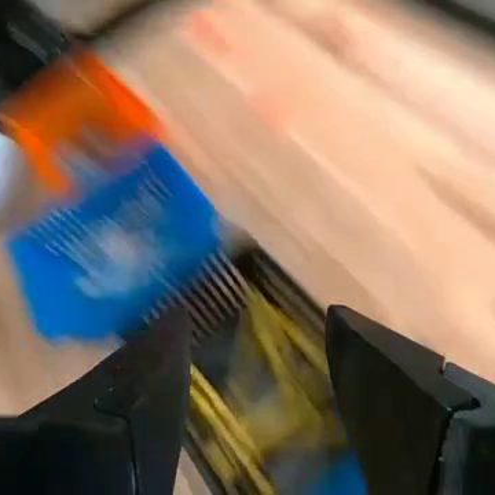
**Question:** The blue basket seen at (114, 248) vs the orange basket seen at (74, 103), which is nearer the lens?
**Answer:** blue basket

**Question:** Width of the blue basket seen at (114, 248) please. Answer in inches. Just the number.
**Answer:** 6.1

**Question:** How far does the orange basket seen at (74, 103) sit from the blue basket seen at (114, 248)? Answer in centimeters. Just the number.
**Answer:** 18.4

